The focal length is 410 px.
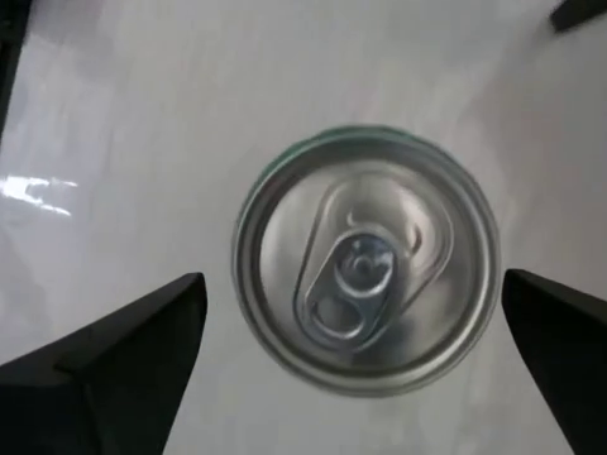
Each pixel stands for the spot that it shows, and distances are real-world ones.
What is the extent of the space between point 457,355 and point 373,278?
5.6cm

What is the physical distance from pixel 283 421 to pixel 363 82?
179 millimetres

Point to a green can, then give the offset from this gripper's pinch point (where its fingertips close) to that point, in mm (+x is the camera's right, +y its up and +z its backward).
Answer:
[366, 258], offset (18, 3, -100)

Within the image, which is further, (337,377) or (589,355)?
(337,377)

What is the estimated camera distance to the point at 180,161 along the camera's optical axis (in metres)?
0.219

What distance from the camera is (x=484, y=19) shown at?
7.90 inches

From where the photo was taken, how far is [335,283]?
0.211m

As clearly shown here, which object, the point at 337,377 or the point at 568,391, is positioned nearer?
the point at 568,391

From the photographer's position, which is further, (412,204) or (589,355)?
(412,204)

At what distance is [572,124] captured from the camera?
196 millimetres

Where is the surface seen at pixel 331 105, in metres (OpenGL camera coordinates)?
(0.015, 0.062, -0.210)

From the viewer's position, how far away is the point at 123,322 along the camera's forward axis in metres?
0.078

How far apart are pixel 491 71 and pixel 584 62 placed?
0.045 meters

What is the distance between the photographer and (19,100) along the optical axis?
229 mm

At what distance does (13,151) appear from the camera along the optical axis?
23.0 centimetres

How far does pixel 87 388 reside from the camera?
2.42 inches

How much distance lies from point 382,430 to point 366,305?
6.4 centimetres

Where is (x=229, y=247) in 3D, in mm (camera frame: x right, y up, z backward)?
(-38, -10, -215)
